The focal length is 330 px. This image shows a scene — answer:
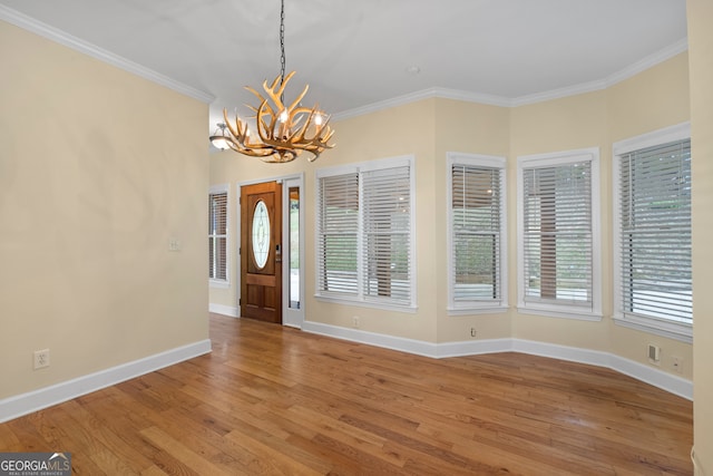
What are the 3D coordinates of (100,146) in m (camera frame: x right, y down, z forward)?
(-2.27, -0.81, 2.91)

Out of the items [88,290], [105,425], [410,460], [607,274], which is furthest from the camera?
[607,274]

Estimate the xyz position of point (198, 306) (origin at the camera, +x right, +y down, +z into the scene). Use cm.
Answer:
(-180, 78, 375)

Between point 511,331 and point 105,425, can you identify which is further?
point 511,331

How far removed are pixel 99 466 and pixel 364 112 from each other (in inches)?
158

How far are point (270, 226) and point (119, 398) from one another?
2955mm

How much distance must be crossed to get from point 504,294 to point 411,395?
1807 mm

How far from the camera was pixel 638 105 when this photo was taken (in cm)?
314

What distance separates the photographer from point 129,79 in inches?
123

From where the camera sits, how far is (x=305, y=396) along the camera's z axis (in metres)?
2.75

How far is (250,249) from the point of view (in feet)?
17.8

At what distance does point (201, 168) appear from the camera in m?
3.80

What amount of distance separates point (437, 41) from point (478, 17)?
0.39 metres

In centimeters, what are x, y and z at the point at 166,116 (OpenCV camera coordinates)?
(-198, -127, 343)

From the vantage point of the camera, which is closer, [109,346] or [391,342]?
[109,346]

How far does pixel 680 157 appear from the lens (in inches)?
111

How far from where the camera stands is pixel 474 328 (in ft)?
12.5

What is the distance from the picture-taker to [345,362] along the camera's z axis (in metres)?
3.50

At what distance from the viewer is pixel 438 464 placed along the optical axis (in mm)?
1934

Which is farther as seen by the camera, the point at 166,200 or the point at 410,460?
the point at 166,200

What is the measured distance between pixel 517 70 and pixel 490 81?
29cm

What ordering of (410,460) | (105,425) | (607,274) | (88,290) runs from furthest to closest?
(607,274) → (88,290) → (105,425) → (410,460)

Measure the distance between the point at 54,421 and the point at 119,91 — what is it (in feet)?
9.06
